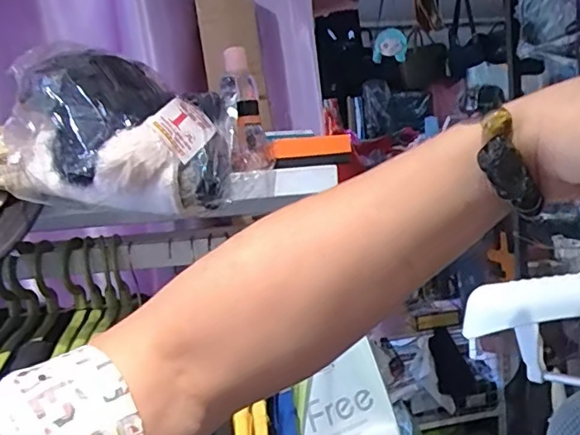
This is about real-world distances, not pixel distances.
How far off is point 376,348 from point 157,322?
6.979 ft

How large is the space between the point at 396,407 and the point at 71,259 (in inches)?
76.69

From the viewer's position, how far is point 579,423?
362 mm

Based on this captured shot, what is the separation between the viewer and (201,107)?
55.6 cm

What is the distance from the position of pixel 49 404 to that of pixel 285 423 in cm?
32.7

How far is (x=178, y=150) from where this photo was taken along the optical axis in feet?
1.636

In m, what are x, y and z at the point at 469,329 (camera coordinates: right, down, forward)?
(0.140, 0.087, 0.416)

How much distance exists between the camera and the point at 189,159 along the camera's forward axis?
50.0cm

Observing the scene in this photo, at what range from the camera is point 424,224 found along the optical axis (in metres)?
0.268

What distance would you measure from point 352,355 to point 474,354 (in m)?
2.168

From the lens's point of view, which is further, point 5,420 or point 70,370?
point 70,370

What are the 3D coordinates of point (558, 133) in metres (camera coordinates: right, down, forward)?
(0.118, -0.037, 0.233)

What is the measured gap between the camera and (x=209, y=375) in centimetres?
28.2

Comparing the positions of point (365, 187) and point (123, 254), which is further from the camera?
point (123, 254)

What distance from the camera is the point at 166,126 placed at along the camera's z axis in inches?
19.12

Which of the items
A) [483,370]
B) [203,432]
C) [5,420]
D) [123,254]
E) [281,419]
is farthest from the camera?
[483,370]

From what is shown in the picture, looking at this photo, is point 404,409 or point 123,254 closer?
point 123,254

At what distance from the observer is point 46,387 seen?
0.252m

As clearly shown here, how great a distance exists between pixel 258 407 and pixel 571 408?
297 millimetres

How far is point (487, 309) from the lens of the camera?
0.404 meters

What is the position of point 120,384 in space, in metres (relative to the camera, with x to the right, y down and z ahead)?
(-0.082, 0.081, 0.263)

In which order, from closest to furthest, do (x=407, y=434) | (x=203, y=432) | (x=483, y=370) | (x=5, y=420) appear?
(x=5, y=420)
(x=203, y=432)
(x=407, y=434)
(x=483, y=370)

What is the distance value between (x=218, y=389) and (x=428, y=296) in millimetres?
2163
